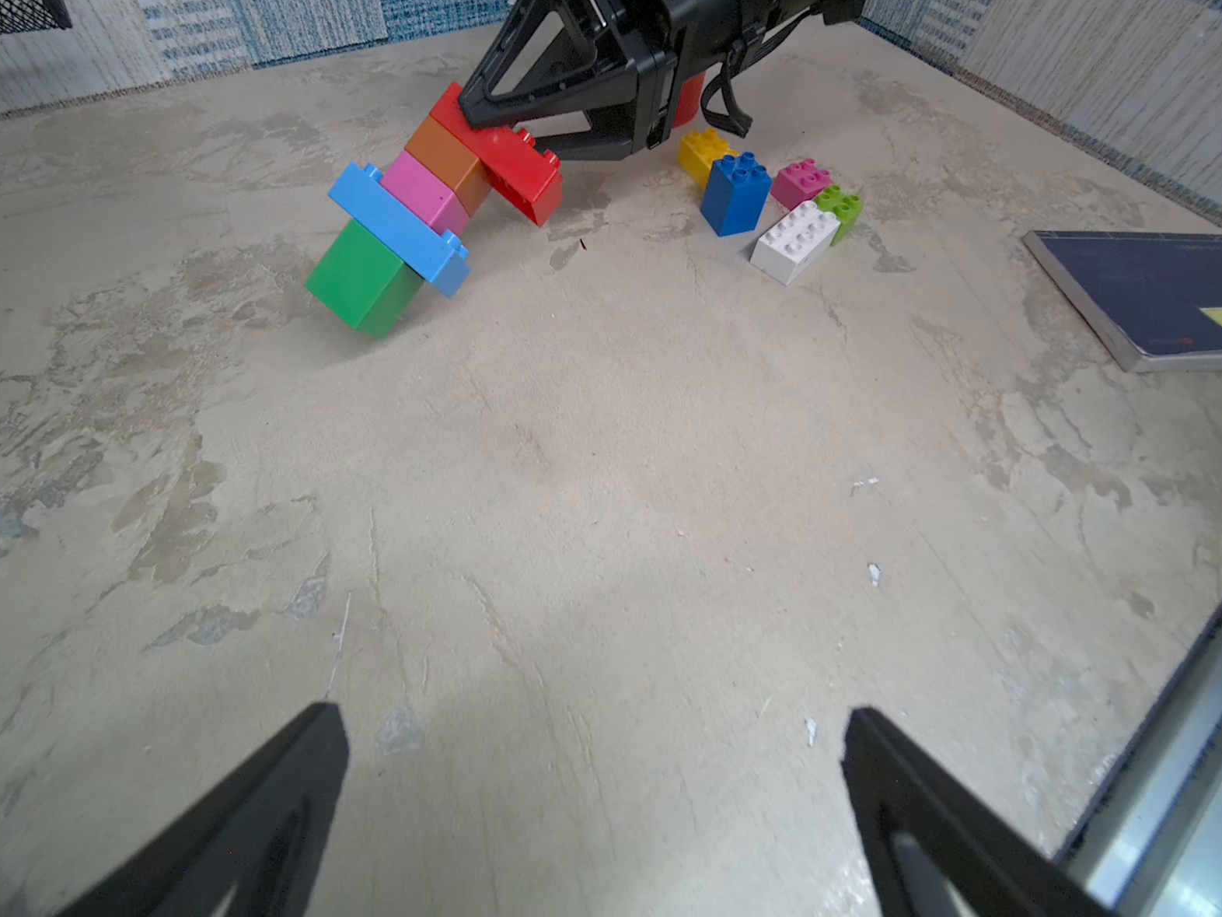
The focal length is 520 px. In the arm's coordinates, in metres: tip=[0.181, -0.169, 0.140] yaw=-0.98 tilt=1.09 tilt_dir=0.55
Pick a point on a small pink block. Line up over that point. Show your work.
Small pink block: pixel (414, 186)
Going straight down, the gripper lands at: (576, 785)
Gap right in the picture ≈ -0.086 m
Gap up in the picture ≈ 0.220 m
Picture right, in the arm's axes = (cos(yaw), sin(yaw)) = (cos(-0.98), sin(-0.98)) = (0.557, -0.830)
Picture up, in the arm's axes = (-sin(yaw), cos(yaw)) = (0.830, 0.557)
Move = gap right × picture right + gap up × picture up = -0.086 × (0.557, -0.830) + 0.220 × (0.830, 0.557) = (0.135, 0.194) m
Target = tip + move = (0.181, -0.169) + (0.135, 0.194) = (0.316, 0.025) m
Length of the move = √(0.135² + 0.194²) = 0.236 m
Lined up to begin with (within 0.02 m)? 0.236 ≥ 0.02, so no
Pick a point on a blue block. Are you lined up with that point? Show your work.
Blue block: pixel (741, 180)
Going straight down, the gripper lands at: (576, 785)
Gap right in the picture ≈ 0.101 m
Gap up in the picture ≈ 0.323 m
Picture right, in the arm's axes = (cos(yaw), sin(yaw)) = (cos(-0.98), sin(-0.98)) = (0.557, -0.830)
Picture up, in the arm's axes = (-sin(yaw), cos(yaw)) = (0.830, 0.557)
Move = gap right × picture right + gap up × picture up = 0.101 × (0.557, -0.830) + 0.323 × (0.830, 0.557) = (0.324, 0.096) m
Target = tip + move = (0.181, -0.169) + (0.324, 0.096) = (0.505, -0.073) m
Length of the move = √(0.324² + 0.096²) = 0.338 m
Lined up (within 0.02 m)? 0.338 ≥ 0.02, so no
